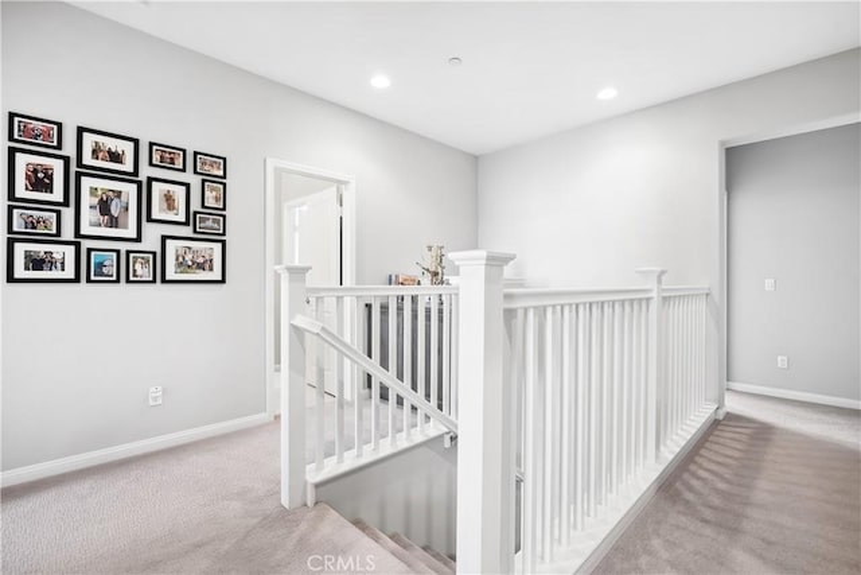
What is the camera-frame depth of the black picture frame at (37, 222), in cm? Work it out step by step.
Opposite edges: (8, 219), (61, 222)
Actual size parallel to the image plane ≈ 28.2 cm
Size in the image = √((61 − 8)² + (222 − 219)²) = 53 px
Focal length ≈ 410 px
Depth = focal length × actual size ÷ size in the image = 410 × 28.2 ÷ 53 = 218.2 cm
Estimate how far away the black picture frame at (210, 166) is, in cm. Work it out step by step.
Opposite edges: (193, 162), (226, 168)
Actual size parallel to the image plane ≈ 23.3 cm
Size in the image = √((226 − 193)² + (168 − 162)²) = 34 px
Depth = focal length × actual size ÷ size in the image = 410 × 23.3 ÷ 34 = 281.0 cm
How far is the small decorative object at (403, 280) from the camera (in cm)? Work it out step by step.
Opposite edges: (387, 279), (419, 280)
Actual size parallel to the image plane ≈ 30.0 cm
Size in the image = √((419 − 387)² + (280 − 279)²) = 32 px
Depth = focal length × actual size ÷ size in the image = 410 × 30.0 ÷ 32 = 384.4 cm
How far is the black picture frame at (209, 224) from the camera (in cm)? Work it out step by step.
Opposite edges: (192, 223), (226, 223)
Actual size parallel to the image plane ≈ 23.0 cm
Size in the image = 226 − 192 = 34 px
Depth = focal length × actual size ÷ size in the image = 410 × 23.0 ÷ 34 = 277.4 cm
